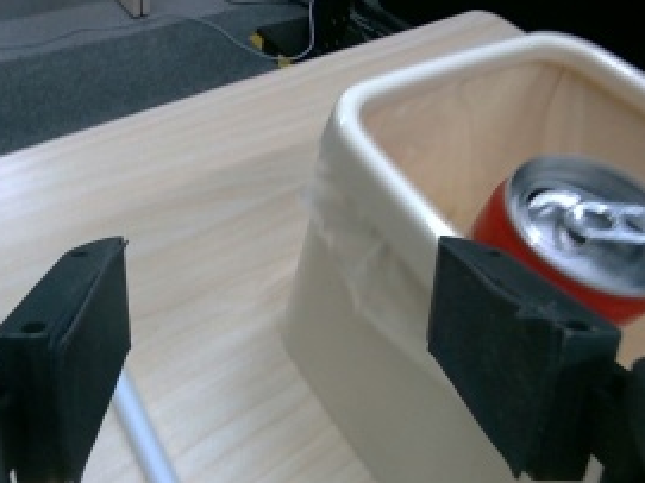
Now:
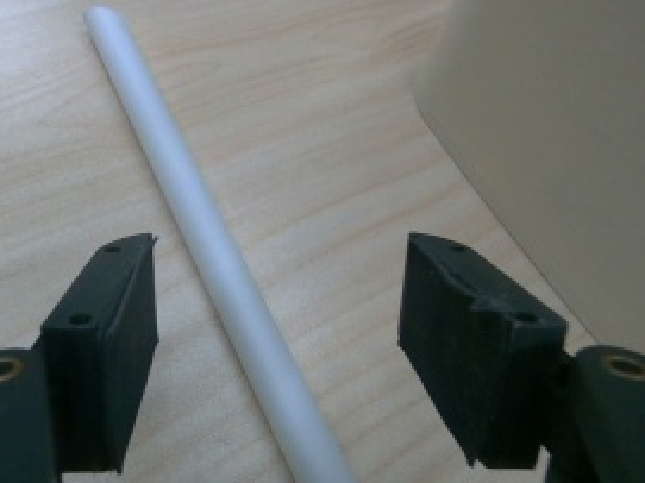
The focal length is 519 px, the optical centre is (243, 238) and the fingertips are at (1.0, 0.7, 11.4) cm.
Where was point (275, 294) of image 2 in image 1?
out of view
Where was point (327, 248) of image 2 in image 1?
[225, 453]
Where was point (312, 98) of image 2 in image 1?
[217, 345]
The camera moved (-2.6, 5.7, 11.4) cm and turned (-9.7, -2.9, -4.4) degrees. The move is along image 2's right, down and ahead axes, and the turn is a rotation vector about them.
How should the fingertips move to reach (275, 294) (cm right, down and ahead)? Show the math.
In image 1: out of view, so can't triangulate
Depth ≈ 14.2 cm
Right of the camera = (x - centre x) × depth / focal length = (275 - 243) × 14.2 / 519 = 0.9 cm
Down from the camera = (y - centre y) × depth / focal length = (294 - 238) × 14.2 / 519 = 1.5 cm
From the fingertips = (right, down, depth) - fingertips = (0.9, 1.5, 14.2) - (1.0, 0.7, 11.4) = (-0.1, 0.8, 2.8) cm
Between the fingers? no
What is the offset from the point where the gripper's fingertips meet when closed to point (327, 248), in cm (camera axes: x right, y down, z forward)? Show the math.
In image 1: (225, 453)
Lens distortion: small
With the camera's turn undone = (225, 453) rotated by (9.7, 2.9, 4.4) degrees = (239, 355)
Parallax in y = 355 - 248 = 107 px
Pixels from centre = 355 - 238 = 117 px
Depth = (focal length × move down - pixels from centre × move ahead) / parallax = (519 × 5.7 - 117 × 11.4) / 107 = (2958.3 - 1333.8) / 107 = 1624.5 / 107 = 15.2 cm
Right of the camera = (x - centre x) × depth / focal length = (327 - 243) × 15.2 / 519 = 2.5 cm
Down from the camera = (y - centre y) × depth / focal length = (248 - 238) × 15.2 / 519 = 0.3 cm
From the fingertips = (right, down, depth) - fingertips = (2.5, 0.3, 15.2) - (1.0, 0.7, 11.4) = (1.5, -0.4, 3.8) cm
Between the fingers? no
